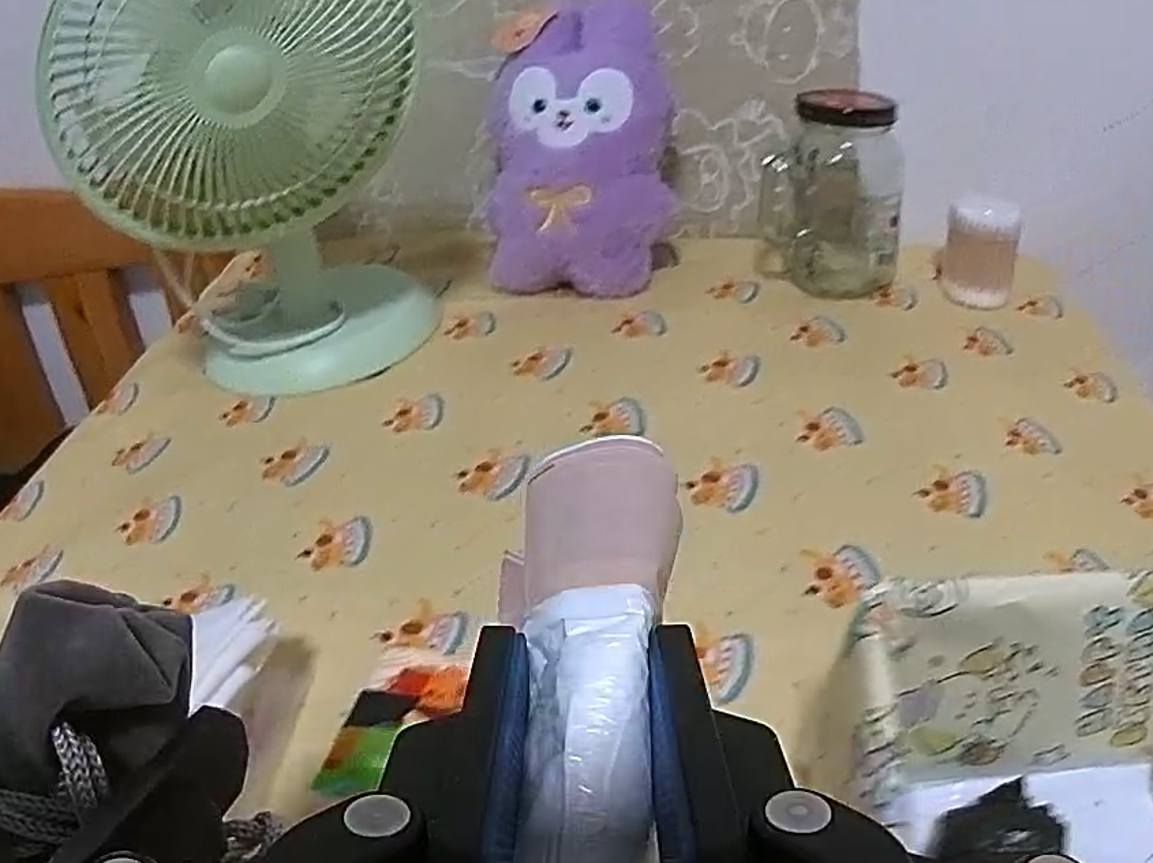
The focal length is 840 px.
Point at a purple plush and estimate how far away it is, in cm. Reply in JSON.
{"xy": [583, 206], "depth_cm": 56.0}
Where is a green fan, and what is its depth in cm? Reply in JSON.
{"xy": [227, 47], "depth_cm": 35.8}
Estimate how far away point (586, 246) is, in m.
0.57
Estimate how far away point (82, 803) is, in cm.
10.1
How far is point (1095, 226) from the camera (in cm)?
62.3
